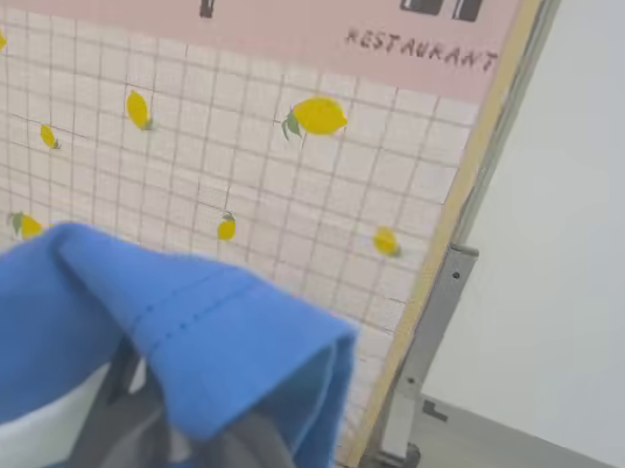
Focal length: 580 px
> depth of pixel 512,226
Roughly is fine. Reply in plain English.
Roughly 971 mm from the viewpoint.
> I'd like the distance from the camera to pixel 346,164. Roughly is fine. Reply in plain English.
Around 826 mm.
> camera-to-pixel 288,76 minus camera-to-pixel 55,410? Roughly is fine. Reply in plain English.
Close to 695 mm.
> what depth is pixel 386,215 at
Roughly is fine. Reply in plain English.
834 mm or so.
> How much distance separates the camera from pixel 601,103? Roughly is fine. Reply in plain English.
I'd estimate 890 mm.
